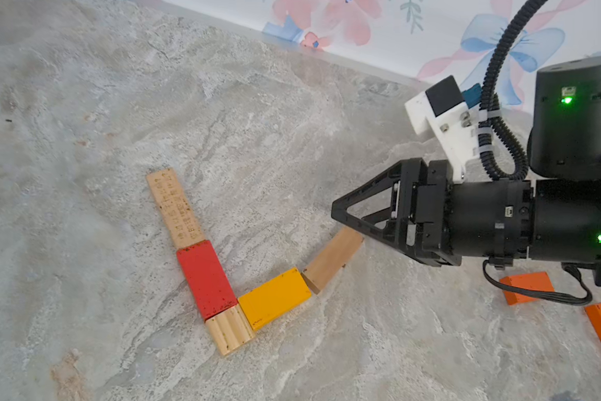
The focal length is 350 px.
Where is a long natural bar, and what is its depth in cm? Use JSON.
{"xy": [176, 207], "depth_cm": 30.8}
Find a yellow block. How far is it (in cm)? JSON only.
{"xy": [274, 297], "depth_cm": 30.4}
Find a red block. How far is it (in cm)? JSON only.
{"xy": [206, 281], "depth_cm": 29.1}
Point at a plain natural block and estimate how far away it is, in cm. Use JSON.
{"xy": [333, 260], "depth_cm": 33.8}
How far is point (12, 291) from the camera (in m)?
0.26
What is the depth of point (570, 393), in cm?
37.7
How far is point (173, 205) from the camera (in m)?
0.31
